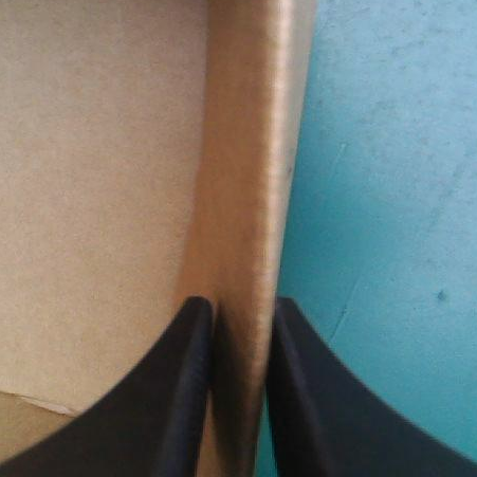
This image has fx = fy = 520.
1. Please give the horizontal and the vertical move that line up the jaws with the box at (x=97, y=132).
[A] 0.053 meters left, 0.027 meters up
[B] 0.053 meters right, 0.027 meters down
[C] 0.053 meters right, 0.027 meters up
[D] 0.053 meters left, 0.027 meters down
[A] 0.053 meters left, 0.027 meters up
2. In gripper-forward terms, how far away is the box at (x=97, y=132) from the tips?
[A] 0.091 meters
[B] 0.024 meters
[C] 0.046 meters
[A] 0.091 meters
